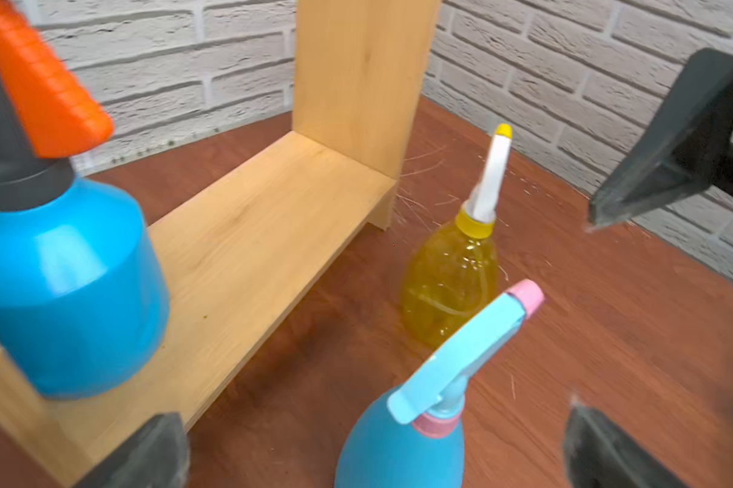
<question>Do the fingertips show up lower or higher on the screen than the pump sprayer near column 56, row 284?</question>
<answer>In the photo, the fingertips appear lower than the pump sprayer near column 56, row 284.</answer>
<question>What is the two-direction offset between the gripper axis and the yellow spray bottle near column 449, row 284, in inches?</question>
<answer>Go 2.5 inches right and 5.9 inches down.</answer>
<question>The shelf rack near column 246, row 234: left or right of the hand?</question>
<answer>Left, as far as I can tell.</answer>
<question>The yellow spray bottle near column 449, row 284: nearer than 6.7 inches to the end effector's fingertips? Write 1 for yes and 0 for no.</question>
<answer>0</answer>
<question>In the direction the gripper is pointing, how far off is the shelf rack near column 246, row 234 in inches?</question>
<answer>9.9 inches forward.</answer>
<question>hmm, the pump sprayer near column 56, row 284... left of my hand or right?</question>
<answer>From what I can see, left.</answer>
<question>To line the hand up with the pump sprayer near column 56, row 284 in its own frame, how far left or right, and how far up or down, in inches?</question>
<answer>It's 6.2 inches left and 1.5 inches down in the gripper's frame.</answer>
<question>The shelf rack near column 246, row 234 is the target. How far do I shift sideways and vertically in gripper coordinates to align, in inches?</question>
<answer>The in-plane displacement from the gripper axis to the shelf rack near column 246, row 234 amounts to 4.7 inches left and 4.3 inches down.</answer>
